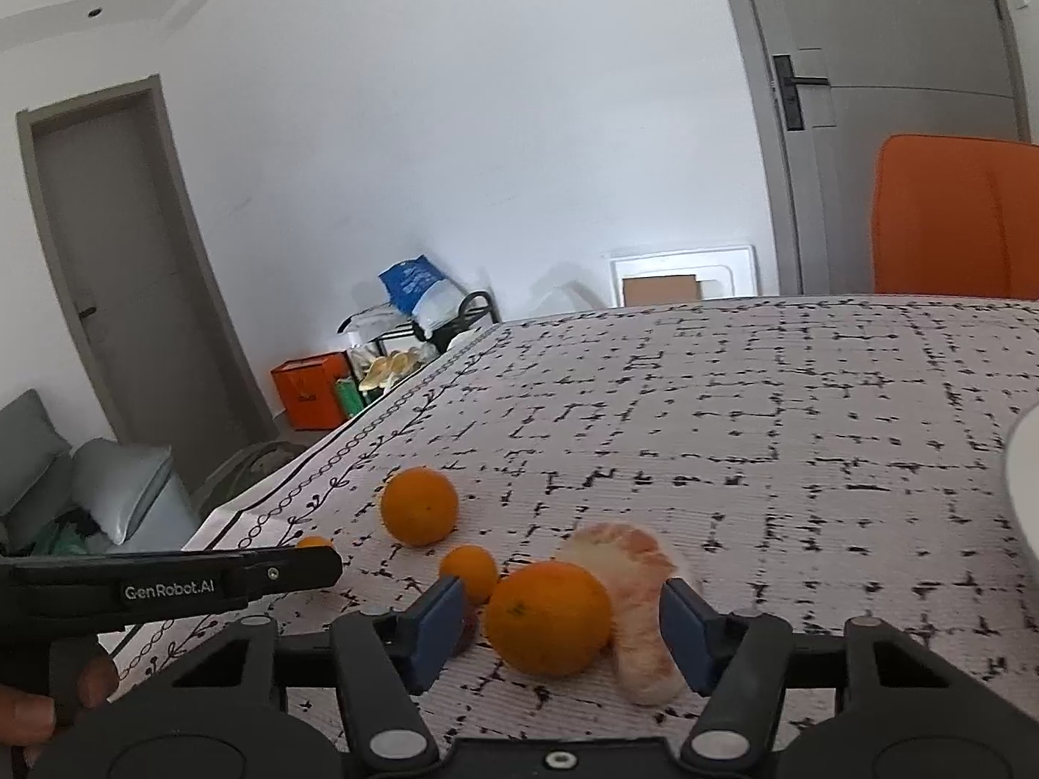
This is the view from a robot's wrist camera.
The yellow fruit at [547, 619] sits 169 mm from the camera.
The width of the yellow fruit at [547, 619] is 43 mm.
